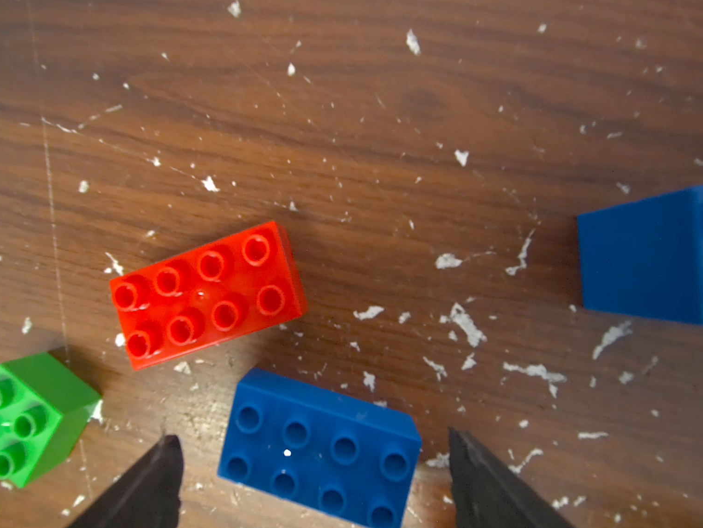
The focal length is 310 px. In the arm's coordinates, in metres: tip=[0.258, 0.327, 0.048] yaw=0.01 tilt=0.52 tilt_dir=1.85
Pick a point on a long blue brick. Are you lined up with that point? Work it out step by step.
Long blue brick: at (320, 458)
Going straight down, the gripper lands at: (309, 449)
Error right in the image ≈ 0.003 m
Error up in the image ≈ -0.003 m
Image right, in the arm's axes = (cos(yaw), sin(yaw)) = (cos(0.01), sin(0.01)) = (1.000, 0.010)
Image up, in the arm's axes = (-sin(yaw), cos(yaw)) = (-0.010, 1.000)
Move = error right × image right + error up × image up = 0.003 × (1.000, 0.010) + (-0.003) × (-0.010, 1.000) = (0.003, -0.003) m
New position = tip + move = (0.258, 0.327) + (0.003, -0.003) = (0.261, 0.324) m
Length of the move = √(0.003² + (-0.003)²) = 0.004 m
Lined up (within 0.02 m)? 0.004 < 0.02, so yes
